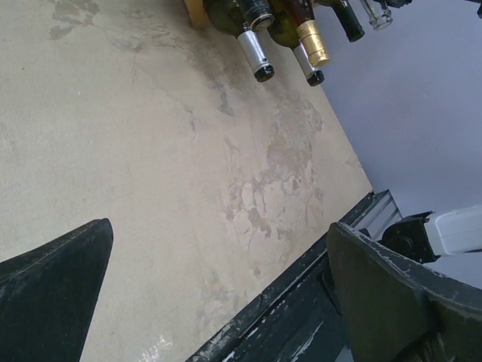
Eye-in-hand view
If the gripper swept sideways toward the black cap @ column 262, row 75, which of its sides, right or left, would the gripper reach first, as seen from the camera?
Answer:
left
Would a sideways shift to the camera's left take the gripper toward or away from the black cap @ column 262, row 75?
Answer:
away from
